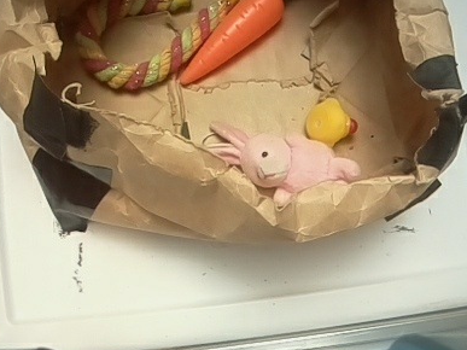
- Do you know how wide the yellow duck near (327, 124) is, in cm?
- 2.8 cm
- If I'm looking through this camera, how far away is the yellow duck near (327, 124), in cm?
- 27.9 cm
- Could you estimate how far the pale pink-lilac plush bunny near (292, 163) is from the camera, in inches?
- 10.9 in
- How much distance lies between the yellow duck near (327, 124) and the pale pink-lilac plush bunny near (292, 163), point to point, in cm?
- 3.8 cm
